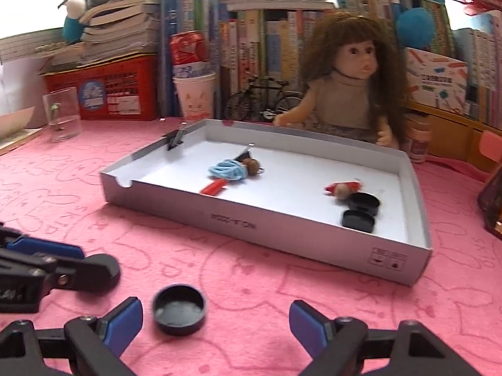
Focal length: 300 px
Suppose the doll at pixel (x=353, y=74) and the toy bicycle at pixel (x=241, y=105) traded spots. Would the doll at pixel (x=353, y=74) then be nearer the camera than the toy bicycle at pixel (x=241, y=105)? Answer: no
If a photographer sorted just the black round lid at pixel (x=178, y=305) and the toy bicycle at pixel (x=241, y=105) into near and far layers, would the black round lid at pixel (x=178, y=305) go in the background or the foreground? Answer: the foreground
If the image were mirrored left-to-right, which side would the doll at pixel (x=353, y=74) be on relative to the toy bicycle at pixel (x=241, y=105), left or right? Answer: left
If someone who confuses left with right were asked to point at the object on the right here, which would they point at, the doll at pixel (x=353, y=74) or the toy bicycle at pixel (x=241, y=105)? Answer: the toy bicycle
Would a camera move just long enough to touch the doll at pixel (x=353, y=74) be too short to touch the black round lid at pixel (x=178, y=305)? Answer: no
